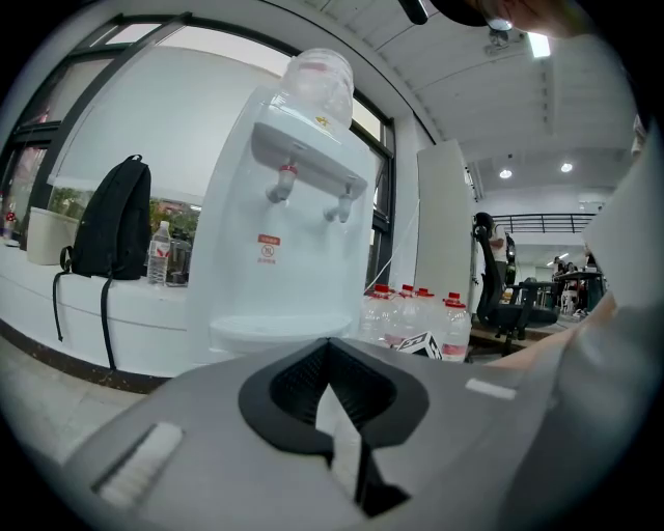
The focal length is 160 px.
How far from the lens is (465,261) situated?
35.23 inches

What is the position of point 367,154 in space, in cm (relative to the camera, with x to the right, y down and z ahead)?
(8.6, -24.9, 31.0)

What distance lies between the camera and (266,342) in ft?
0.59

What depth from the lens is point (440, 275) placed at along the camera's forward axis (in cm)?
102.2

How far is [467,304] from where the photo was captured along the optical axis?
87.6cm

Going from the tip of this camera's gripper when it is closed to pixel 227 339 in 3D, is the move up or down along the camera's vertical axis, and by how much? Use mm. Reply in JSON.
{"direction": "down", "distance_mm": 42}

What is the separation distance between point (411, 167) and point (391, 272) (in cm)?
106.0

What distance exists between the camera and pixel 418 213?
47.99 inches

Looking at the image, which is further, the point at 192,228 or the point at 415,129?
the point at 415,129

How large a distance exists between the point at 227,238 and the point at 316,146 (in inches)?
8.03

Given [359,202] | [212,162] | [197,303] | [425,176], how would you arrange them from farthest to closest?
[425,176]
[212,162]
[359,202]
[197,303]

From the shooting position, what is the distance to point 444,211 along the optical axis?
40.97 inches

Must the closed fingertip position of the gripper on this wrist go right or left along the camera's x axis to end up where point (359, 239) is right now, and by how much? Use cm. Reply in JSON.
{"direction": "right", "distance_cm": 5.2}

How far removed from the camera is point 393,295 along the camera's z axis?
66.4 centimetres

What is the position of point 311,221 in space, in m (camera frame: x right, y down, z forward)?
(-0.032, -0.074, 0.272)

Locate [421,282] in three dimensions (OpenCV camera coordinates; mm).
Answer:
(726, 155, 1130)

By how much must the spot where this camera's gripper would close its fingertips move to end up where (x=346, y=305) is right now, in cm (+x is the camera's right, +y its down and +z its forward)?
(2.5, 3.2, 19.9)

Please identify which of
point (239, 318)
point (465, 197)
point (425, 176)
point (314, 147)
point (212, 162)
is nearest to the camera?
point (239, 318)

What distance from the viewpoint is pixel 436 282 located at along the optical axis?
1037 millimetres

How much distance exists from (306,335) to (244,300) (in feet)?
0.34

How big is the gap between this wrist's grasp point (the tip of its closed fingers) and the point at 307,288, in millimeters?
165

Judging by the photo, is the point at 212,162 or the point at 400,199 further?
the point at 400,199

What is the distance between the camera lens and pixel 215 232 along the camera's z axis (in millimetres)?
164

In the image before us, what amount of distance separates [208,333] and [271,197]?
0.694ft

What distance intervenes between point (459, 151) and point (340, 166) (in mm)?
1474

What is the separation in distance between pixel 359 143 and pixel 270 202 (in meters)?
0.24

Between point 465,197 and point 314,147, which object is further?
point 465,197
